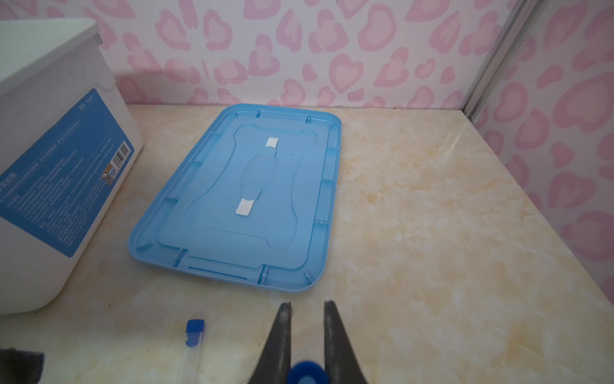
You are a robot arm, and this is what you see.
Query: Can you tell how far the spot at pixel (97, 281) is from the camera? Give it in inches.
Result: It's roughly 9.7in from the lens.
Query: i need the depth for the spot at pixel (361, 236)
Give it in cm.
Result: Depth: 28.3cm.
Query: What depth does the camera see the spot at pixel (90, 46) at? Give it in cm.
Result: Maybe 27.5cm.
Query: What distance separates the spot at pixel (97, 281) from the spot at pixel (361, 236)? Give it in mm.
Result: It's about 318mm.
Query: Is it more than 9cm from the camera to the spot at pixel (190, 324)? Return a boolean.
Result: true
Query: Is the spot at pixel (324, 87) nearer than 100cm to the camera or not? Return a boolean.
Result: true
